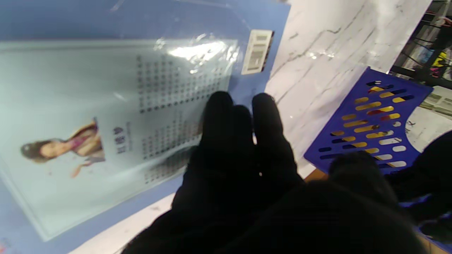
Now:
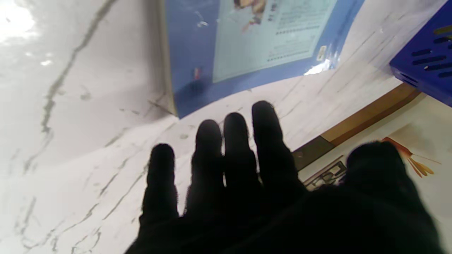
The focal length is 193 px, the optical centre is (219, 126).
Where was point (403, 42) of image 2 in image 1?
[310, 140]
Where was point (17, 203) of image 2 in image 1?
out of view
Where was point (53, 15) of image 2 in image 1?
out of view
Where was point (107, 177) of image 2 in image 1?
out of view
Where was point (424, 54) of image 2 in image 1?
[327, 151]
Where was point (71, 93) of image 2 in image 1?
out of view
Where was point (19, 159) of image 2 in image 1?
out of view
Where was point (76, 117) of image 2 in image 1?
out of view
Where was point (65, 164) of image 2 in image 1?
out of view
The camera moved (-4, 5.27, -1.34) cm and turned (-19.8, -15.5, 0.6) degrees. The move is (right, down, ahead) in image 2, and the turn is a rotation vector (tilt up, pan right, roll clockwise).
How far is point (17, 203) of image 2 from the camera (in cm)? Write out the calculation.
Match in image 1: out of view, so can't triangulate
Depth by eye ≈ 13.6 cm
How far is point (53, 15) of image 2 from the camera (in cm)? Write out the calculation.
Match in image 1: out of view, so can't triangulate
Depth by eye ≈ 8.5 cm
